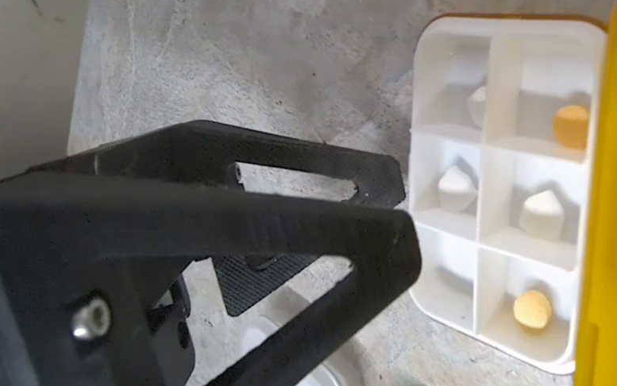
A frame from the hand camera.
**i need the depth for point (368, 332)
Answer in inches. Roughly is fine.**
9in

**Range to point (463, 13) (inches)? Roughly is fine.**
7in

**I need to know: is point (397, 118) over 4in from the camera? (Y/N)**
Y

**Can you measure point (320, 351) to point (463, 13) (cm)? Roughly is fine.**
11cm

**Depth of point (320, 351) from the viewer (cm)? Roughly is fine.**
12cm

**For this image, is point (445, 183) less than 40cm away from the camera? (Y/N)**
Y

